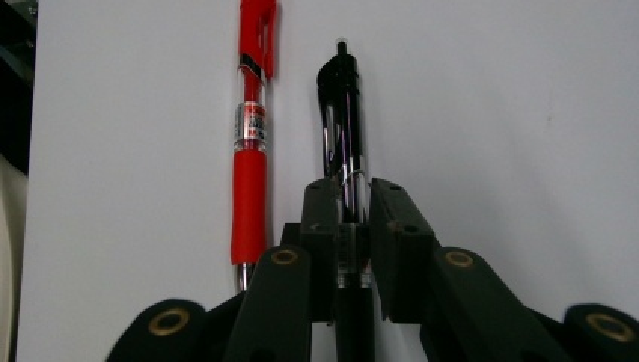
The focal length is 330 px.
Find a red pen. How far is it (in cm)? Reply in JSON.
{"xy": [256, 228], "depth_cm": 10.8}
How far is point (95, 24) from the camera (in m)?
0.154
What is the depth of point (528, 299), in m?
0.103
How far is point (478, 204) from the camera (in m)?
0.114
